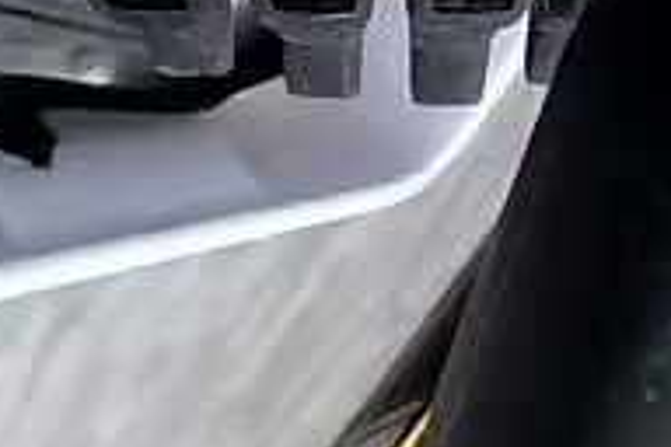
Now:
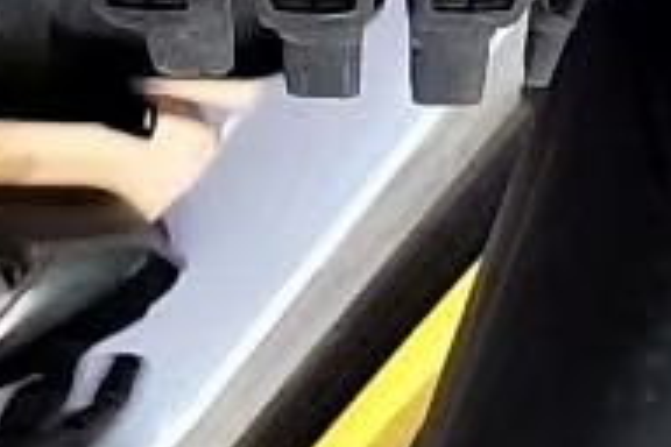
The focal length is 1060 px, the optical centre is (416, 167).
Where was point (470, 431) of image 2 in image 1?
on the gripper
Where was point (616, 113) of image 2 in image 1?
on the gripper
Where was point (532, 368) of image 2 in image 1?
on the gripper
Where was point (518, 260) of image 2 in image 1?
on the gripper
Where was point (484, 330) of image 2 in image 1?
on the gripper
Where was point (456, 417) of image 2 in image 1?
on the gripper
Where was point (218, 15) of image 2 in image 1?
on the gripper
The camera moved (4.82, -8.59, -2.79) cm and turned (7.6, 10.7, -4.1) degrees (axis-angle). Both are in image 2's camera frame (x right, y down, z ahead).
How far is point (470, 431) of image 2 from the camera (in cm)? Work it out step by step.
Match in image 1: it moves with the camera, so can't triangulate
Depth: about 8.0 cm
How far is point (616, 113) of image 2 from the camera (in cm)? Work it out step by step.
Match in image 1: it moves with the camera, so can't triangulate
Depth: about 6.7 cm
